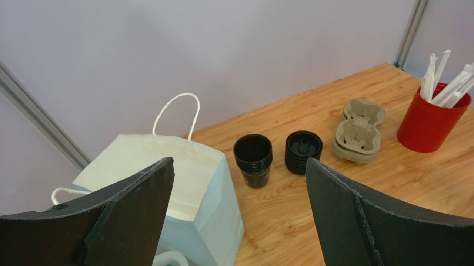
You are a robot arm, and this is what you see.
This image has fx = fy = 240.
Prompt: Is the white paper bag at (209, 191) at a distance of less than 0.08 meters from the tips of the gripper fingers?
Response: No

